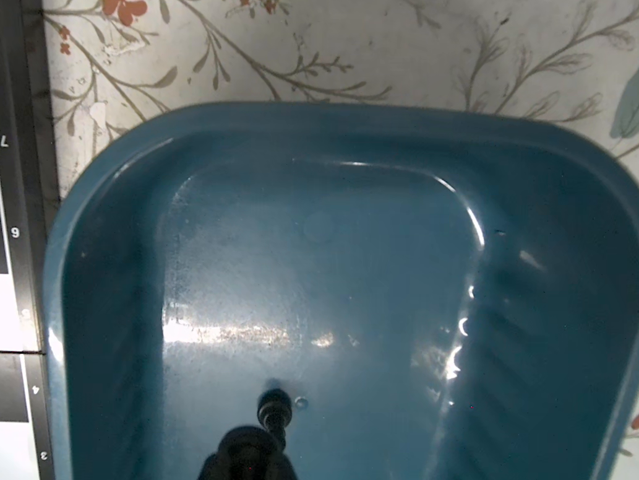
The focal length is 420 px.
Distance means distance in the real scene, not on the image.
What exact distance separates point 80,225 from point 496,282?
15.4 centimetres

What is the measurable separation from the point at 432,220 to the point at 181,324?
0.366 feet

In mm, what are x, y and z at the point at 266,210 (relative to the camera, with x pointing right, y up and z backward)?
(-23, 11, -165)

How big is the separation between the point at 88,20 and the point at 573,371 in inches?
7.80

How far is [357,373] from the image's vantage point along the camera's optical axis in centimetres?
19.1

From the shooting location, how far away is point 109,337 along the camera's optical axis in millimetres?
134

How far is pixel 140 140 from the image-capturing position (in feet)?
0.305

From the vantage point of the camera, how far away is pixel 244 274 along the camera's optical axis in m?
0.171

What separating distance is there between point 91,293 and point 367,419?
0.449ft

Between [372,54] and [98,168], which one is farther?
[372,54]

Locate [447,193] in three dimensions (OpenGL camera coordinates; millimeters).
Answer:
(48, 17, -174)

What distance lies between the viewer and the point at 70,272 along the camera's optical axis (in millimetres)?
102

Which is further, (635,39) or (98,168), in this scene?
(635,39)

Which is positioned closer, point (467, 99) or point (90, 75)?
point (90, 75)

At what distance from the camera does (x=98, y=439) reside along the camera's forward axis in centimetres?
13.1

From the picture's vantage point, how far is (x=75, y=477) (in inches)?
4.59

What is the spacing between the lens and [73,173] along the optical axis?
0.153 m

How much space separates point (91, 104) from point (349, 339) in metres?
0.139

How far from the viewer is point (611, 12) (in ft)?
0.556

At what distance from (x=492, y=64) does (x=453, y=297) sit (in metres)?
0.086

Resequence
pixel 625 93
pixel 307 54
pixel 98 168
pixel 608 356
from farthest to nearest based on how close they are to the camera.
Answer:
pixel 625 93
pixel 307 54
pixel 608 356
pixel 98 168

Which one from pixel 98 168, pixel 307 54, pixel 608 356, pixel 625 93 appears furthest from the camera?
pixel 625 93

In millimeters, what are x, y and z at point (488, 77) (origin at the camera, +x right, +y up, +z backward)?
(61, 57, -169)
